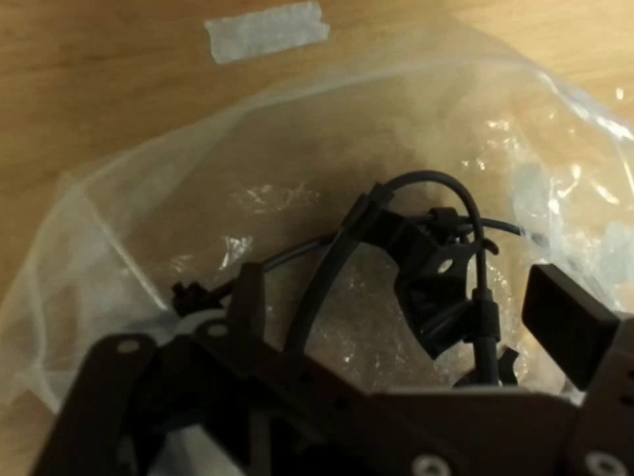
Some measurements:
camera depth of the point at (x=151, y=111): 164 mm
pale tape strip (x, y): (x=267, y=32)
